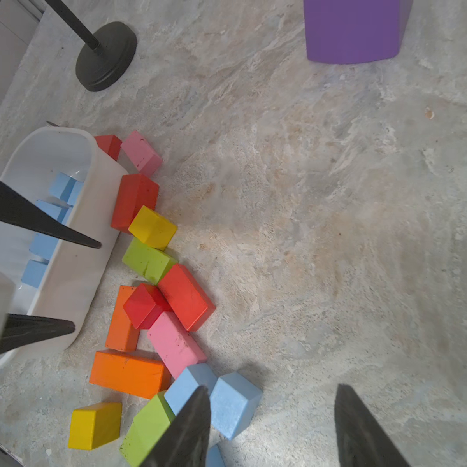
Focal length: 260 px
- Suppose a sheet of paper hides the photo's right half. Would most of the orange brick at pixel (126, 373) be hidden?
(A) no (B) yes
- (A)
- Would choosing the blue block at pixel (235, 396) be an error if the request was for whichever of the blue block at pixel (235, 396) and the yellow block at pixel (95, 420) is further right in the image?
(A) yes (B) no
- (B)
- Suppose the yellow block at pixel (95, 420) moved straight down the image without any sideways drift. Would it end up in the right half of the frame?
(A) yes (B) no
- (B)
